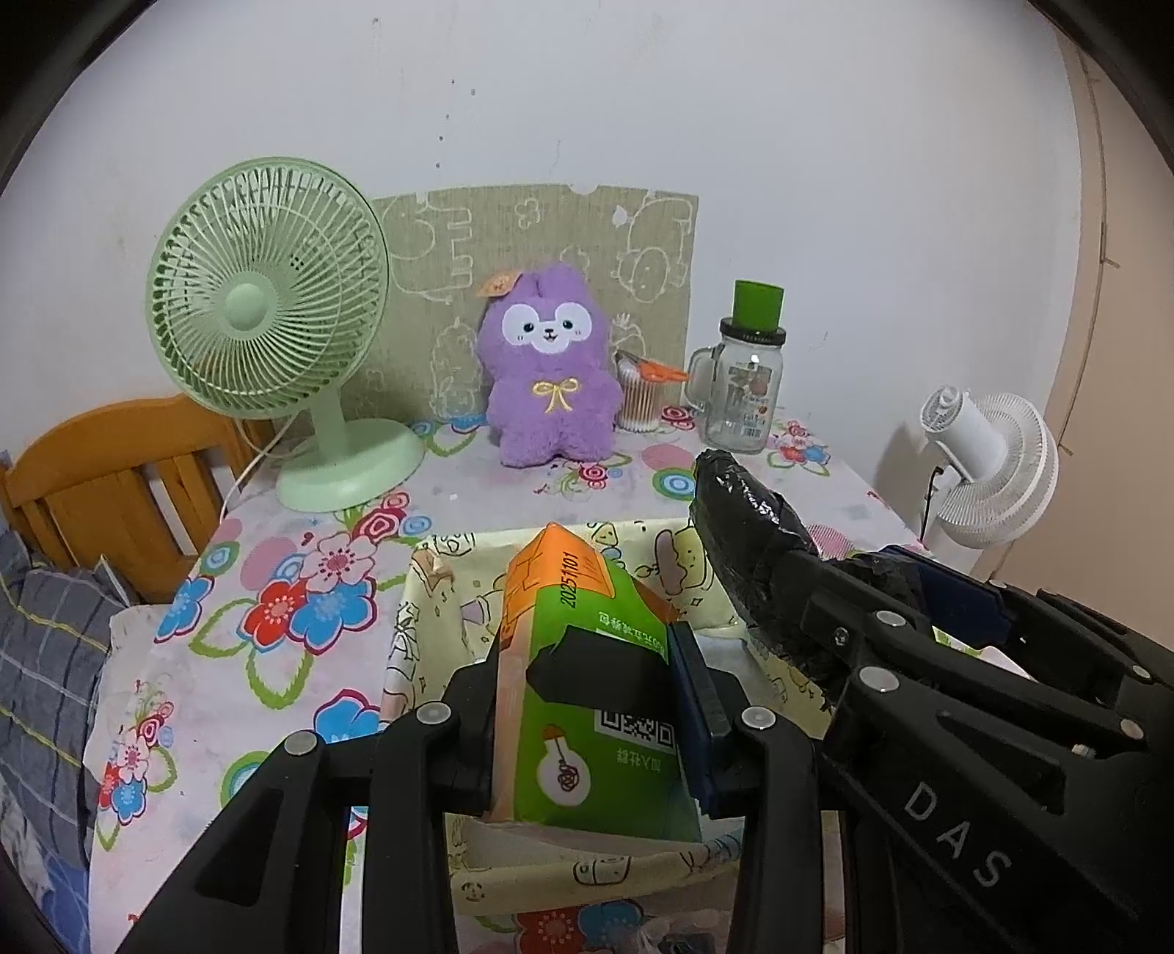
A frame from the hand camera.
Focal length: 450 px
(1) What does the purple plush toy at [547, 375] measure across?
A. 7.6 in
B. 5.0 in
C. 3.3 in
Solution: B
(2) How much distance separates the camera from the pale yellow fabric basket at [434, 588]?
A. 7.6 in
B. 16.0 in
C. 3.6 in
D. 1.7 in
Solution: A
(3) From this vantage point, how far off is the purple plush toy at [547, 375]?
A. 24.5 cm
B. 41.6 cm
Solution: B
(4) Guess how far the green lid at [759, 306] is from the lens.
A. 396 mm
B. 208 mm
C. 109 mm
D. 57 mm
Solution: A
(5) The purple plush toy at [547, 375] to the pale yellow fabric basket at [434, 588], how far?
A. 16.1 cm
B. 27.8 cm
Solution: B
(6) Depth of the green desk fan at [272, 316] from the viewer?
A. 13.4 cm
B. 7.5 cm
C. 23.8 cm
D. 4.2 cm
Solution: C
